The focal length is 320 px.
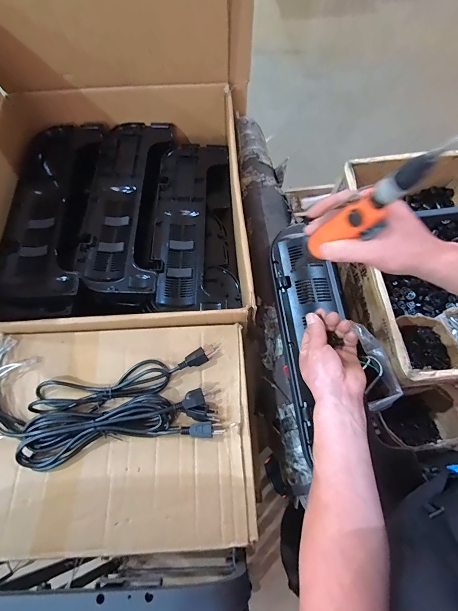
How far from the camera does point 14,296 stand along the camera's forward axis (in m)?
0.596

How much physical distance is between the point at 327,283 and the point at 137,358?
14.50 inches

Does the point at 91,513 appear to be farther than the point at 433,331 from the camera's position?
No

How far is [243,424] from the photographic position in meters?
0.514

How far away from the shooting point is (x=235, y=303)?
2.441 feet

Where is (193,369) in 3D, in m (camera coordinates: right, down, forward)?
(-0.061, 0.112, 0.553)

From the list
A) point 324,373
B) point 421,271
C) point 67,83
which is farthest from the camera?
point 67,83

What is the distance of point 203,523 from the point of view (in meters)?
0.467

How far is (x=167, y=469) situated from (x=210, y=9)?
825 mm

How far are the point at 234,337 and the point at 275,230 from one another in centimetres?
26.9

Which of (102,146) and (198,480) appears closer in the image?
(198,480)

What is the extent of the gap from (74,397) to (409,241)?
0.532 meters

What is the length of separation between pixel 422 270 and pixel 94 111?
2.678 ft

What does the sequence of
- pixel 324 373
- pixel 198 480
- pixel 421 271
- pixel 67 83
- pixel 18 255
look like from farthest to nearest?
1. pixel 67 83
2. pixel 18 255
3. pixel 198 480
4. pixel 324 373
5. pixel 421 271

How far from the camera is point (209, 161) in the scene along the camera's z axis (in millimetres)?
825

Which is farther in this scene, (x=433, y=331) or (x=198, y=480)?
(x=433, y=331)

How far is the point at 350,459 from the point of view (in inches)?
15.69

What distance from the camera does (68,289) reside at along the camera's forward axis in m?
0.603

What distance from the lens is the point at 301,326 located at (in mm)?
559

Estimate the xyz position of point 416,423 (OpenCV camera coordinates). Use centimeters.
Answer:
(42.9, 27.1, 73.4)

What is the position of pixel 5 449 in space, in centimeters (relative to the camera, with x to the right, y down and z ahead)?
(-35.1, 22.6, 49.9)

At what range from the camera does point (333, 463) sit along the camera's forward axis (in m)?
0.397

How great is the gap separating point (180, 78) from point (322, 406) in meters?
0.759
